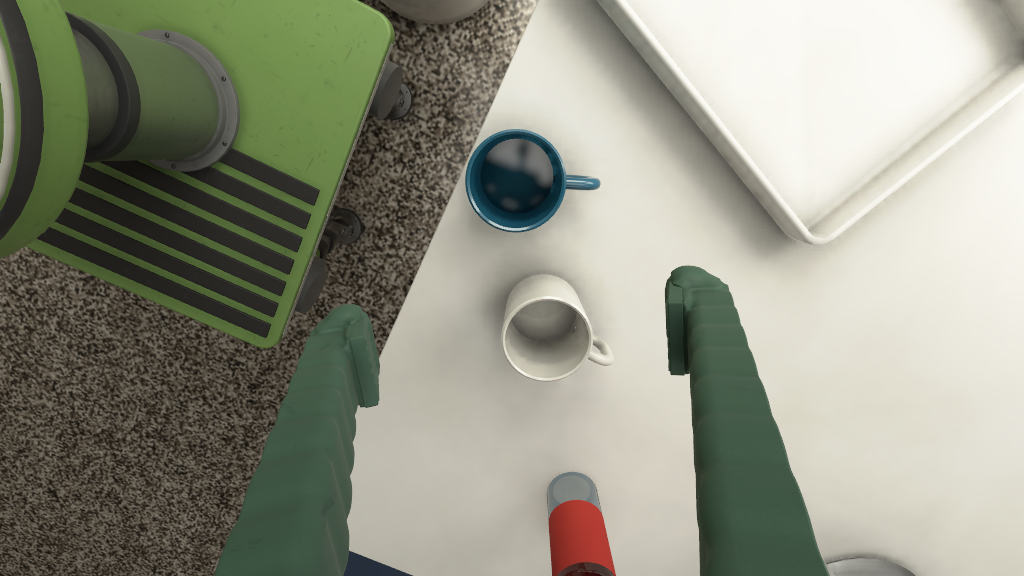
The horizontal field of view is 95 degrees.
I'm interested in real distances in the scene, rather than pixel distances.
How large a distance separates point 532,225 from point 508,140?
0.392 feet

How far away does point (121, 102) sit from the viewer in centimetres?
52.7

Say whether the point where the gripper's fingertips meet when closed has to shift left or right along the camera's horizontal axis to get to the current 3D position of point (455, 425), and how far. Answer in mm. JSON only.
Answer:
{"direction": "left", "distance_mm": 75}

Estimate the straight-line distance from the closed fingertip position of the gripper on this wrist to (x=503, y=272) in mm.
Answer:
307

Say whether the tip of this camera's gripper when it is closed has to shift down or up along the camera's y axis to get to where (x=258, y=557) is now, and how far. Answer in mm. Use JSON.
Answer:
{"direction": "down", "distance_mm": 32}

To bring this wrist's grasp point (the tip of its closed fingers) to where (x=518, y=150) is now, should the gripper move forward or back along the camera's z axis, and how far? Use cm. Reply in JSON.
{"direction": "forward", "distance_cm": 26.1}

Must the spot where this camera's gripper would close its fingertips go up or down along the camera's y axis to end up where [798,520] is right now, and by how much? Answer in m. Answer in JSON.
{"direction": "down", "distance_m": 0.022}

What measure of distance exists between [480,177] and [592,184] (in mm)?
133

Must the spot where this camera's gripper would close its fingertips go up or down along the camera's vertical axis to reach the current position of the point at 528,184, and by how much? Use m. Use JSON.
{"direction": "up", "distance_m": 0.129}

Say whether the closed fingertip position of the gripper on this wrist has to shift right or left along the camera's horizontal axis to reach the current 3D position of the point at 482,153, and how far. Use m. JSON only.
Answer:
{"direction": "left", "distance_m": 0.031}

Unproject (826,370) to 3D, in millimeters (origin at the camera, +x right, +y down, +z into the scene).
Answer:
(379, 99, 564)

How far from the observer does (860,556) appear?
640 mm

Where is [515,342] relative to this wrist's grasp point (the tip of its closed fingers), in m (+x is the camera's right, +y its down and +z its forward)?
(0.001, 0.042, 0.282)

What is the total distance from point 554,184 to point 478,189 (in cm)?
7.8

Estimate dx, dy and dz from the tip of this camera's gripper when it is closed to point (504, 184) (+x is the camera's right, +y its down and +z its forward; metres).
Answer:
(-0.011, -0.129, 0.271)

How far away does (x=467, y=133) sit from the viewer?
1.200m

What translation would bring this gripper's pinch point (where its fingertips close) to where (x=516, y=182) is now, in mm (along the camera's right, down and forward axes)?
(2, -131, 270)

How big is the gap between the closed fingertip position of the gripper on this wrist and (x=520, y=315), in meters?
0.313

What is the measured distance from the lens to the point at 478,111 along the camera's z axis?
3.887ft

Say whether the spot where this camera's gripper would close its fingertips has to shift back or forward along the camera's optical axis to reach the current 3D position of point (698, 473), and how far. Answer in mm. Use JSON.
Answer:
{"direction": "back", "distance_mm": 129}
